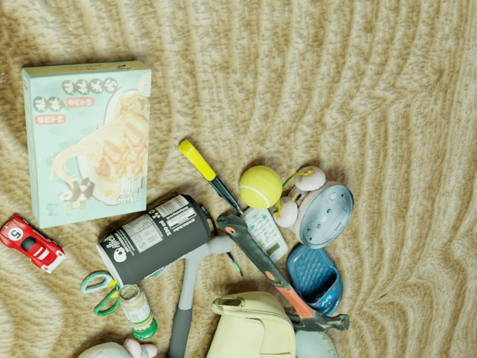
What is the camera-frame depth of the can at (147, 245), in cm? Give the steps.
Edges: (107, 268), (206, 211)
True size across the view ≈ 16.0 cm
Size in the image = √((206 − 107)² + (268 − 211)²) = 114 px
Focal length ≈ 610 px
Depth = focal length × true size ÷ size in the image = 610 × 16.0 ÷ 114 = 85.6 cm
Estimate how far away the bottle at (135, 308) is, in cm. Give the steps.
Edges: (125, 284), (149, 338)
True size across the view ≈ 9.0 cm
Size in the image = √((149 − 125)² + (338 − 284)²) = 59 px
Depth = focal length × true size ÷ size in the image = 610 × 9.0 ÷ 59 = 93.1 cm
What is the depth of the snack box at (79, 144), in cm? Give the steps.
Edges: (83, 64), (83, 221)
True size across the view ≈ 19.2 cm
Size in the image = 221 − 64 = 157 px
Depth = focal length × true size ÷ size in the image = 610 × 19.2 ÷ 157 = 74.6 cm
